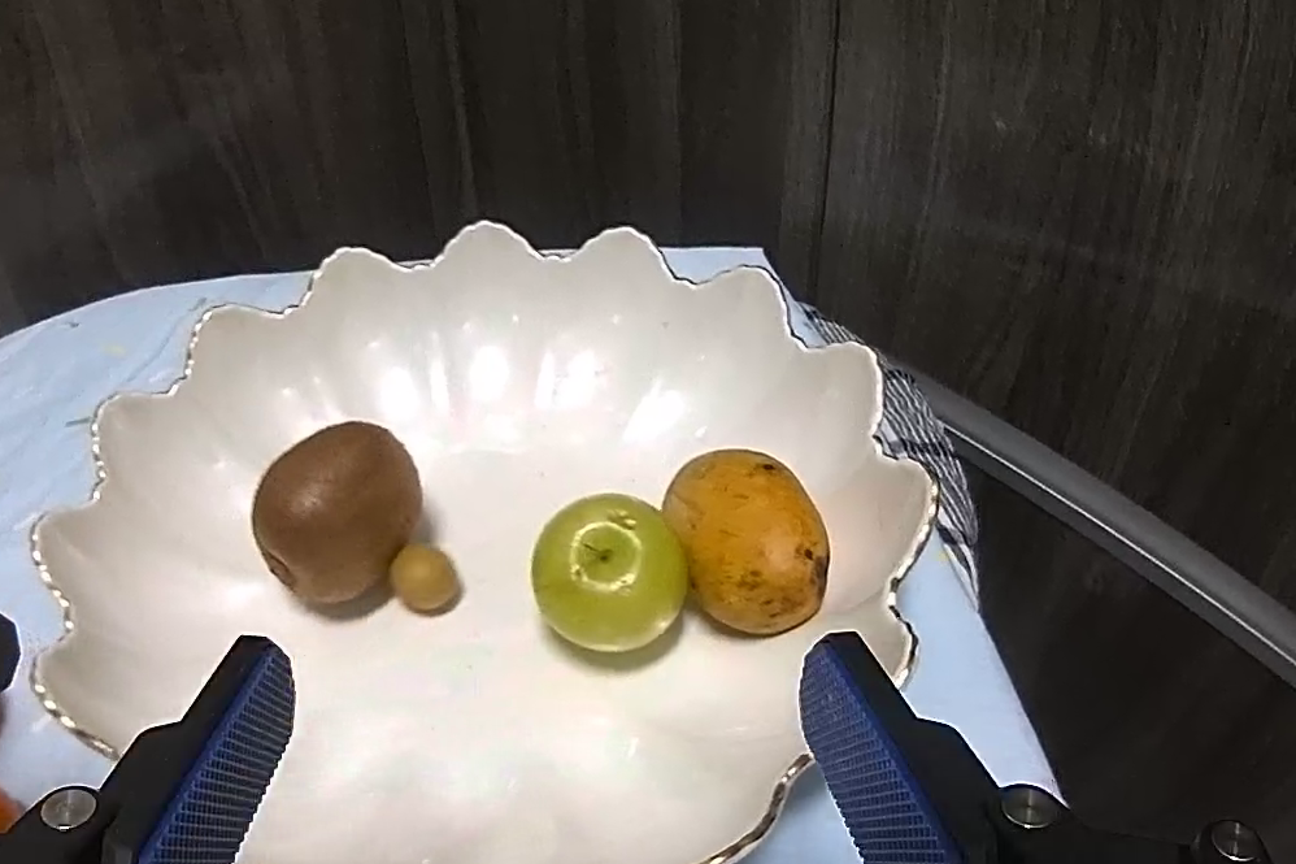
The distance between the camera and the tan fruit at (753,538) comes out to 0.231 meters.
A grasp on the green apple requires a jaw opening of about 0.046 meters.
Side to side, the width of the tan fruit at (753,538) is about 0.043 meters.
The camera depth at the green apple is 0.230 meters.
